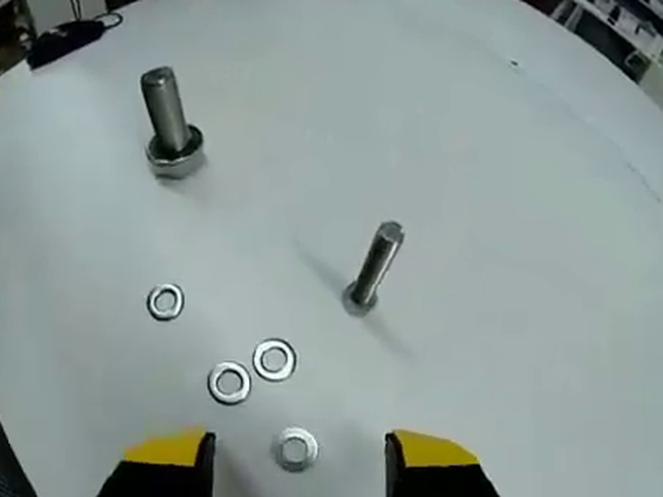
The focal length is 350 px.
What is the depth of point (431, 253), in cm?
18.1
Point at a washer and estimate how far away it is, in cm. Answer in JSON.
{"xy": [275, 343], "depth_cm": 15.9}
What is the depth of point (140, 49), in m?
0.293
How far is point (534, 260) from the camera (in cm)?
18.0
